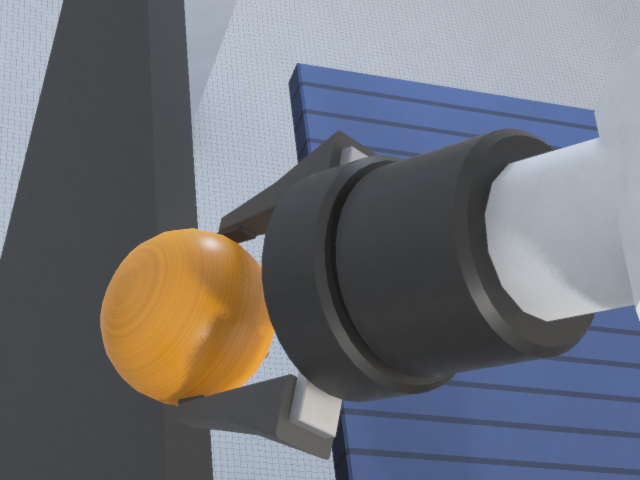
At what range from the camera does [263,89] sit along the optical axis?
2.28 metres

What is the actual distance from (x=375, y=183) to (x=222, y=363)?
0.374 feet

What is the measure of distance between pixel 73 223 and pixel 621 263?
583mm

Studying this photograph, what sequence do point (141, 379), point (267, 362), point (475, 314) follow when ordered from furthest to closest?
point (267, 362), point (141, 379), point (475, 314)

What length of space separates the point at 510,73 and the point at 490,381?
4.935ft

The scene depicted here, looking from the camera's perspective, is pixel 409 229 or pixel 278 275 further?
pixel 278 275

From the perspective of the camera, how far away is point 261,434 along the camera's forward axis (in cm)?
51.3

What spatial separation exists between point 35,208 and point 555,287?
785 millimetres

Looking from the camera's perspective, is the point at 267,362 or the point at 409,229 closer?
the point at 409,229

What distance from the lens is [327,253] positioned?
0.47m

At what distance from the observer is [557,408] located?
1059mm

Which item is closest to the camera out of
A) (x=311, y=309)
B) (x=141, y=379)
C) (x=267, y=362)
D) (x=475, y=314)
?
(x=475, y=314)

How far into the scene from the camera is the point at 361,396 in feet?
1.63

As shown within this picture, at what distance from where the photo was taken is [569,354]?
109.5 cm

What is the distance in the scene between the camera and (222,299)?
0.55 metres

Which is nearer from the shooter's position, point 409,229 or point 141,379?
point 409,229

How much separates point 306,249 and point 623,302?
0.11 m

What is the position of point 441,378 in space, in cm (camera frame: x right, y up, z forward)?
(4.2, -4.8, 49.8)

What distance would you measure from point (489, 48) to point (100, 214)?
176.2cm

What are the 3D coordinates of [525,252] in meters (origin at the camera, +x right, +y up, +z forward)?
(0.061, -0.004, 0.429)

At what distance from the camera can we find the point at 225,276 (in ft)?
1.80

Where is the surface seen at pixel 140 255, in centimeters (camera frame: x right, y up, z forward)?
(-7.0, -0.6, 56.1)

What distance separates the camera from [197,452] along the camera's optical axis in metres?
0.60
